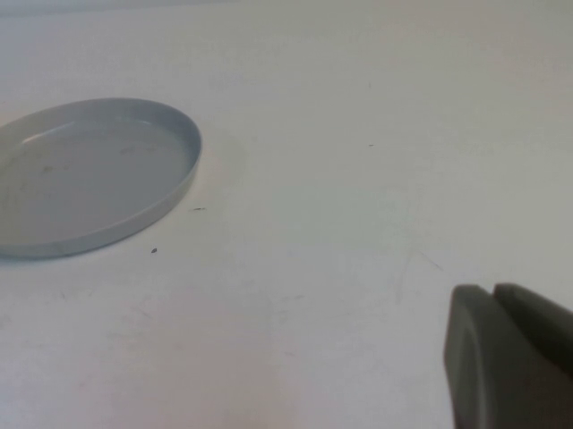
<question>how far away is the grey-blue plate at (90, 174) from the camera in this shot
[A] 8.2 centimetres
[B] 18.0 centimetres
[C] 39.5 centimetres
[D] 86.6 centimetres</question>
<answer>[C]</answer>
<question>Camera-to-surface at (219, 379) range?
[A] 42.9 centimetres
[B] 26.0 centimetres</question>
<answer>[B]</answer>
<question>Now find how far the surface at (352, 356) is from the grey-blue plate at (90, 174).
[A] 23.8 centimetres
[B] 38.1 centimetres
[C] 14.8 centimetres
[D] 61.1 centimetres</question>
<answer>[A]</answer>
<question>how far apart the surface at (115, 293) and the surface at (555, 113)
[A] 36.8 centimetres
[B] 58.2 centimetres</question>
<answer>[A]</answer>
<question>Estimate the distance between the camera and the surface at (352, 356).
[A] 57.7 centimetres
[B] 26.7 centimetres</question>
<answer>[B]</answer>
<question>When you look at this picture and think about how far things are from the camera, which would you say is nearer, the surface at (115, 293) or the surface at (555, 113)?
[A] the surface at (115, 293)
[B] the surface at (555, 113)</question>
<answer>[A]</answer>
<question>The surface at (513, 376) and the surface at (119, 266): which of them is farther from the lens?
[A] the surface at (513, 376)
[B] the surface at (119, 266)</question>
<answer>[B]</answer>
